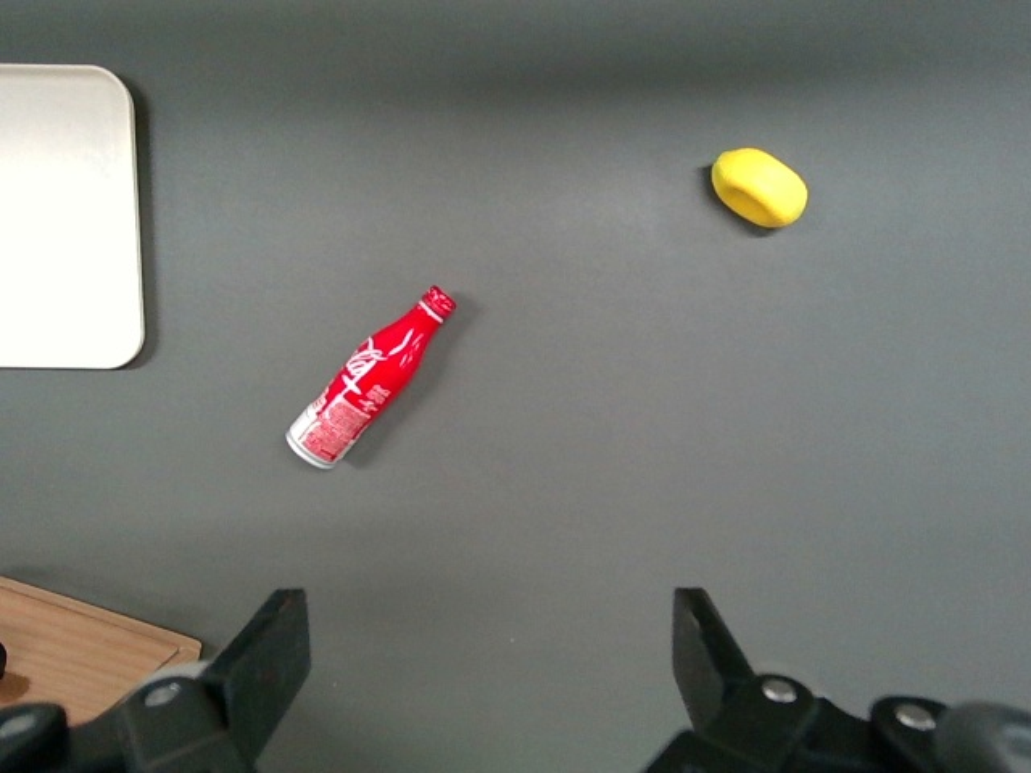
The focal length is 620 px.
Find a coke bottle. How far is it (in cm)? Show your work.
Position in the image: (380, 369)
Endpoints: (301, 457), (446, 295)
Size in the image = √((446 − 301)² + (457 − 295)²) = 217 px
True size ≈ 18.5 cm
Depth = focal length × true size / size in the image = 620 × 18.5 / 217 = 52.9 cm
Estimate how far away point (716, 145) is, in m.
0.557
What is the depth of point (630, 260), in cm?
56.6
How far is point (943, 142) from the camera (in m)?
0.557
